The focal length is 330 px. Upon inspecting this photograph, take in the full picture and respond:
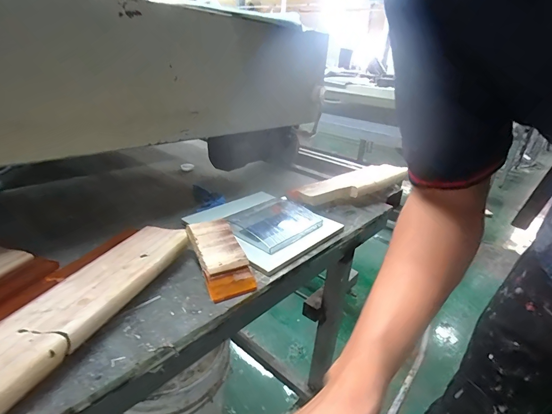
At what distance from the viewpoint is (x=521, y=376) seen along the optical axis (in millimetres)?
482

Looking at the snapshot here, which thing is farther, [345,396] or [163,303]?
[163,303]

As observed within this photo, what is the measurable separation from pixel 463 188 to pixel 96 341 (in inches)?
15.41

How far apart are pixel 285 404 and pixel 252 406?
105 millimetres

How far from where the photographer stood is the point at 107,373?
0.979ft

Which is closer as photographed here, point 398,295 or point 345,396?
point 345,396

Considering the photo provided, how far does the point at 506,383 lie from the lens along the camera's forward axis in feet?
1.630

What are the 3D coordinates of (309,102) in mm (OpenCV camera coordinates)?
(77, -238, 753)

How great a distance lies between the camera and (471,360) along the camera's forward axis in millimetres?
543

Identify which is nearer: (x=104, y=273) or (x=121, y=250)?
(x=104, y=273)

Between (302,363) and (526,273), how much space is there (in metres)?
0.851

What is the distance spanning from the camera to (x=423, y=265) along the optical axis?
30.0cm

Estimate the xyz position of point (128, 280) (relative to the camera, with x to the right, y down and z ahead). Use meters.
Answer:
(-0.166, 0.083, 0.370)

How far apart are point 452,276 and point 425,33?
215 mm

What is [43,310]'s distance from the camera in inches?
12.91

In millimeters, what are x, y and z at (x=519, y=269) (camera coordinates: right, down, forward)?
(371, 96, 503)

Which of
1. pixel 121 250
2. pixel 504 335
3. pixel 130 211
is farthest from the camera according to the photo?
pixel 130 211

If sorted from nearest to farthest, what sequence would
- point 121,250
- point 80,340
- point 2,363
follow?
point 2,363 → point 80,340 → point 121,250

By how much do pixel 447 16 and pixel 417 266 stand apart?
217 mm

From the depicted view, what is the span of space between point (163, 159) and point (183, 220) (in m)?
0.368

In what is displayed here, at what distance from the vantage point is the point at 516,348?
482mm

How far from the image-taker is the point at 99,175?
72.1 centimetres

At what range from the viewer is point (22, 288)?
37.4 centimetres
